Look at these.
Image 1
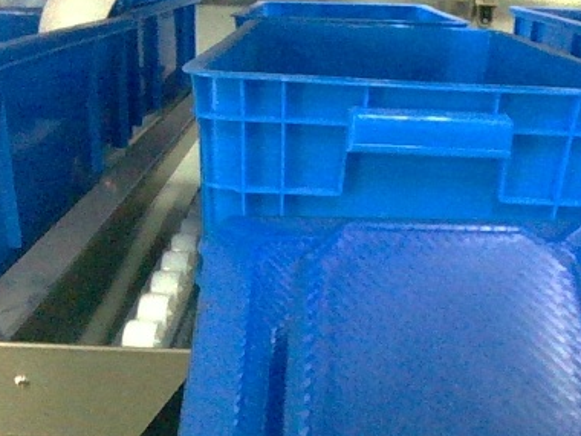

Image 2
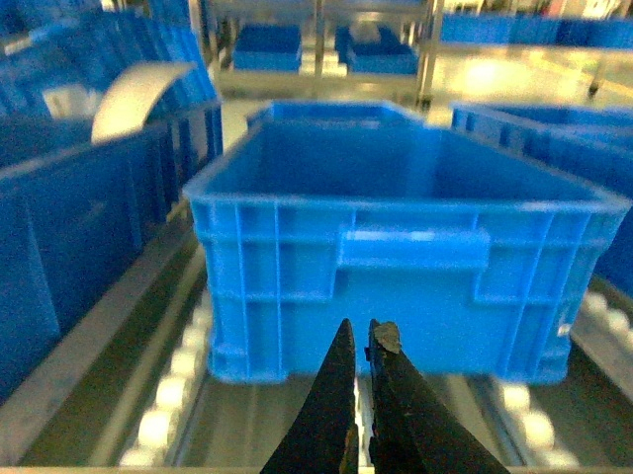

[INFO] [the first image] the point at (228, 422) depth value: 7.5 cm.
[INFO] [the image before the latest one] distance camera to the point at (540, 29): 100.9 cm.
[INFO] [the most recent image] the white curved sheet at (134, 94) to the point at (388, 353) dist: 61.2 cm.
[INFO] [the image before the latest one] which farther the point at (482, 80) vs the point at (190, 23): The point at (190, 23).
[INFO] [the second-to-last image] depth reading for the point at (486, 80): 76.8 cm.
